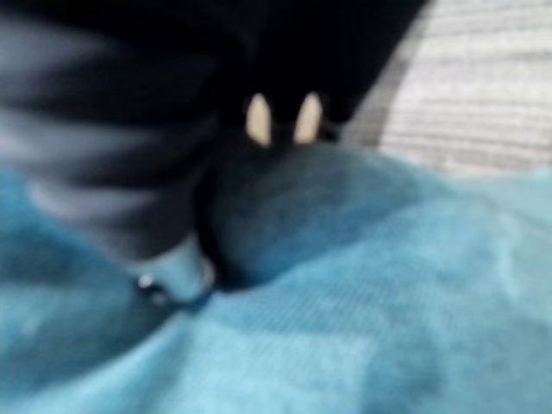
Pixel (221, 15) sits 0.070 meters from the camera.
